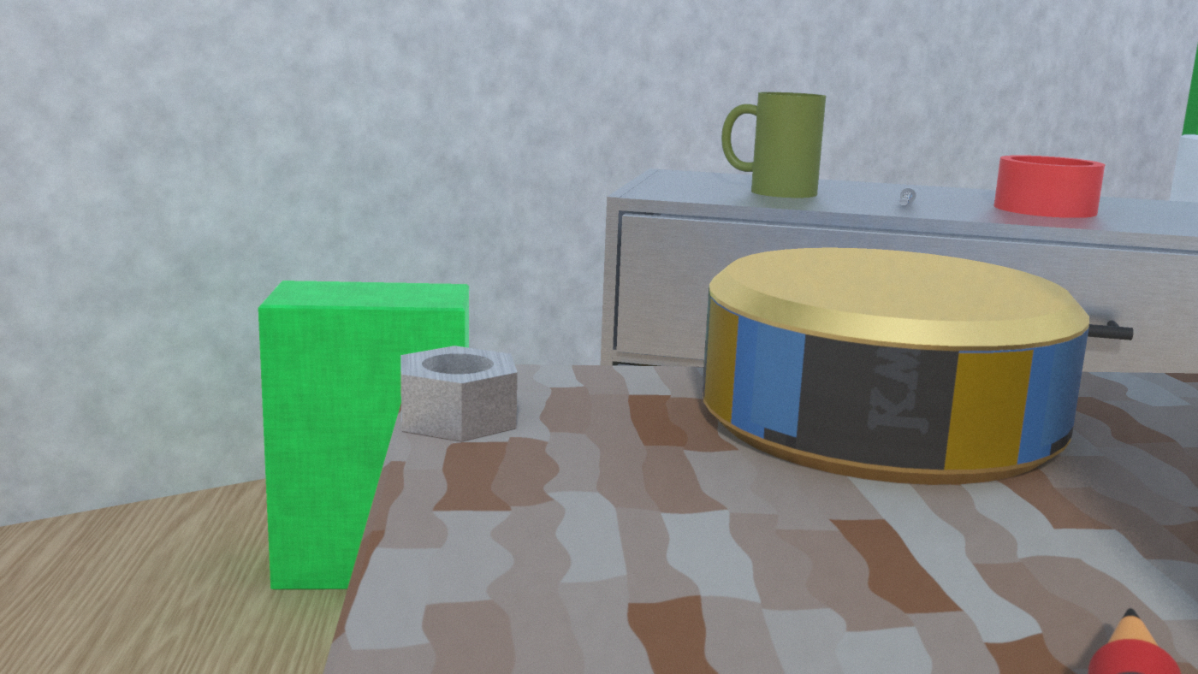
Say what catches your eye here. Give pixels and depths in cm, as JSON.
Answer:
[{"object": "nut", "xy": [458, 394], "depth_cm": 24.3}]

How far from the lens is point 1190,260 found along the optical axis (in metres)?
0.972

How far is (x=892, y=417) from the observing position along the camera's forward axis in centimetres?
22.5

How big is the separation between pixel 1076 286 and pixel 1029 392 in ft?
2.763

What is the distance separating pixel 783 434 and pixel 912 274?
0.059 m

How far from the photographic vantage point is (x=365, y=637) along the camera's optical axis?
0.547 feet

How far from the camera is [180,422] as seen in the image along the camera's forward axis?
2203mm

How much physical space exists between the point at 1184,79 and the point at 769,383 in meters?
4.143

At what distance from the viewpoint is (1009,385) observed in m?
0.225

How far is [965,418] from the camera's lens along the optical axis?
22.4cm

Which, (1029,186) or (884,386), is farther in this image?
(1029,186)

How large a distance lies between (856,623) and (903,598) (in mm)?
13

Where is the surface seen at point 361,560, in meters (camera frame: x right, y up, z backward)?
(-0.041, -0.038, -0.192)

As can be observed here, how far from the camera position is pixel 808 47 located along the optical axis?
2849 mm

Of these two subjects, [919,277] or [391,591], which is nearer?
[391,591]

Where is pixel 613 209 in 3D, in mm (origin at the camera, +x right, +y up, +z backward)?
(14, 122, -1079)

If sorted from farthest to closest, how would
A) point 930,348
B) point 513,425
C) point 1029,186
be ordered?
point 1029,186 → point 513,425 → point 930,348

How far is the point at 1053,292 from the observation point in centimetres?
25.3
